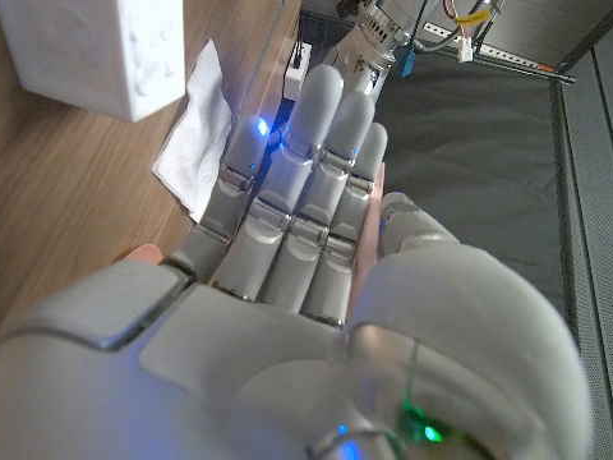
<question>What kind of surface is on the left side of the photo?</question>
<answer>It is a brown surface with a wood-grain look.</answer>
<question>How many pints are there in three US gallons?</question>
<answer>There are 24 US pints in three US gallons.</answer>
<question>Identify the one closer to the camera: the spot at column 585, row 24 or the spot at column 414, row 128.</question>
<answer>spot at column 414, row 128</answer>
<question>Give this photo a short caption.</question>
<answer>Grey robotic hand above a work area</answer>
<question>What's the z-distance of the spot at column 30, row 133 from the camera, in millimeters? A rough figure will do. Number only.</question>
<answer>137</answer>
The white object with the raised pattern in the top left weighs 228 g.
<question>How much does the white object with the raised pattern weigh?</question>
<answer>It weighs 228 g.</answer>
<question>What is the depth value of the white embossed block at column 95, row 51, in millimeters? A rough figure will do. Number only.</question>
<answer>116</answer>
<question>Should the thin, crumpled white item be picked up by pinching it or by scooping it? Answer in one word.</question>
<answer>Pinching</answer>
